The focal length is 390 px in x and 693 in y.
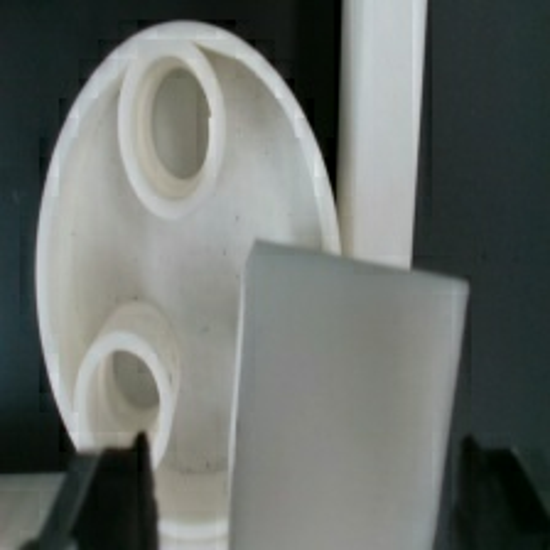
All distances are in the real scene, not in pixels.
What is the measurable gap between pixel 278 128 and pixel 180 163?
1.52 inches

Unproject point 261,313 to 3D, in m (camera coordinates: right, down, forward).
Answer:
(-0.003, 0.004, 0.063)

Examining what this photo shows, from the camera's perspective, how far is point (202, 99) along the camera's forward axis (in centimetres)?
14.6

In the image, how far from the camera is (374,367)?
0.07 meters

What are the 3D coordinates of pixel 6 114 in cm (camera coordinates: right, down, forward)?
(-10.3, -3.3, 14.7)

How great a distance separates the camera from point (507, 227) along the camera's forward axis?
16.8 cm

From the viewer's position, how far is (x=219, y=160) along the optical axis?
131 millimetres

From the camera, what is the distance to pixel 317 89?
0.504 ft

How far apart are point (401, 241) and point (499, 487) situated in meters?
0.07

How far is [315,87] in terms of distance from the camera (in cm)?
15.3

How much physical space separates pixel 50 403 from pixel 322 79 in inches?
5.34

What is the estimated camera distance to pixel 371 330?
0.211 feet

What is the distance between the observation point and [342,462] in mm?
67

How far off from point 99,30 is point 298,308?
0.12 metres

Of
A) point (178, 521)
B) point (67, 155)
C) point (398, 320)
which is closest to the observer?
point (398, 320)

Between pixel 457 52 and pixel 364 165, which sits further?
pixel 457 52

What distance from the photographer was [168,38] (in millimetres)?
121

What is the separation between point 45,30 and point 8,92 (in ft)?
0.06

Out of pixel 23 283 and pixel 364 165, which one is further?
pixel 23 283

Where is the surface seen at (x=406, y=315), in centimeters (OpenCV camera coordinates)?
(2.1, 0.4, 6.4)

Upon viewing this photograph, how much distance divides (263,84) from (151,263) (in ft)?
0.20

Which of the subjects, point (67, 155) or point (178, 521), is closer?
point (67, 155)

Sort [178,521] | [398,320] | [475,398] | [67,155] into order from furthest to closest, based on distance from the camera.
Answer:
[475,398]
[178,521]
[67,155]
[398,320]
